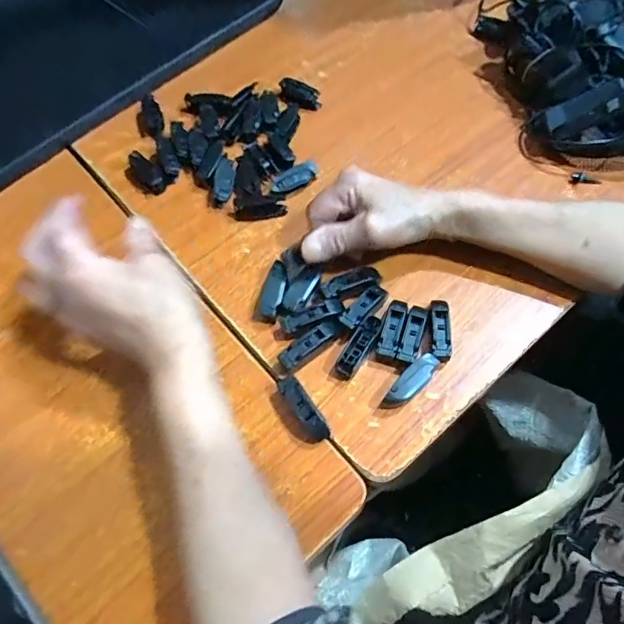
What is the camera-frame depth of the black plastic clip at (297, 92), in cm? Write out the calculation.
Edge pixels: (278, 86), (319, 101)
Physical span across the view ≈ 4.7 cm
Apparent span = √((319 - 278)² + (101 - 86)²) = 44 px
Focal length ≈ 470 px
Distance from the camera = focal length × physical span / apparent span = 470 × 4.7 / 44 = 50.2 cm
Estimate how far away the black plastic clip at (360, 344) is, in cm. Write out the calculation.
Edge pixels: (378, 318), (340, 379)
Physical span across the view ≈ 6.0 cm
Apparent span = √((378 - 340)² + (379 - 318)²) = 72 px
Distance from the camera = focal length × physical span / apparent span = 470 × 6.0 / 72 = 39.2 cm
